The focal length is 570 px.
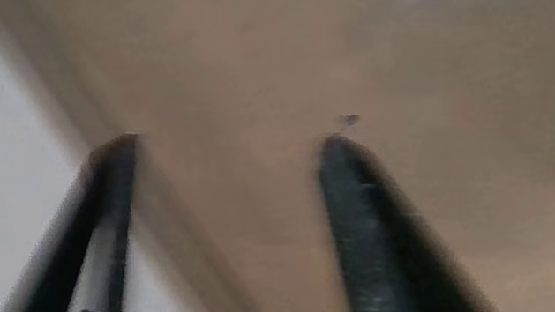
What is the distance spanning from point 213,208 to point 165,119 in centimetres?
11.0

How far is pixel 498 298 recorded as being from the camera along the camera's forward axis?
1.343 feet

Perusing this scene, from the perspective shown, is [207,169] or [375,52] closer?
[375,52]

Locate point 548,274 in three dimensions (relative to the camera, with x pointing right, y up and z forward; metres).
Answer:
(0.163, -0.073, 0.372)

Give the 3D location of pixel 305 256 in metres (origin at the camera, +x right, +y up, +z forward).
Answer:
(0.025, -0.095, 0.544)

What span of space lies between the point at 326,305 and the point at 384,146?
223 millimetres

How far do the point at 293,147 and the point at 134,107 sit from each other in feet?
0.72

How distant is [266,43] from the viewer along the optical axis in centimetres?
43.1

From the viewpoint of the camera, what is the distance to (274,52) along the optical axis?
43.0 cm

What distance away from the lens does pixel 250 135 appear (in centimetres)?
50.2

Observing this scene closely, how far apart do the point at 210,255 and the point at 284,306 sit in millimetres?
104

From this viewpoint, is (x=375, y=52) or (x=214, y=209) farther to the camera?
(x=214, y=209)

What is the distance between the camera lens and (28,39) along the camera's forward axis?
60.7cm

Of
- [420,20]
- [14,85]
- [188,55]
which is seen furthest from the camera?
[14,85]

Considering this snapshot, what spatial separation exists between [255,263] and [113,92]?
0.24 m

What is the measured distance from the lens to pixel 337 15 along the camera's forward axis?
1.231 ft

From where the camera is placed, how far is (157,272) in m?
0.63

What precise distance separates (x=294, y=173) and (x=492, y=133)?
180 millimetres

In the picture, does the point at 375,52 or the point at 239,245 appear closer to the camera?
the point at 375,52

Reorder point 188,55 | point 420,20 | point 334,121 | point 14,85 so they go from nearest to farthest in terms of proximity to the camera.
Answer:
point 420,20, point 334,121, point 188,55, point 14,85

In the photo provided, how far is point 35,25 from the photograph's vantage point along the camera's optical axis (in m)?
0.61

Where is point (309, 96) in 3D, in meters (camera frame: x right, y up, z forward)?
(0.022, 0.044, 0.430)

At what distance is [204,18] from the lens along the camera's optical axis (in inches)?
18.20
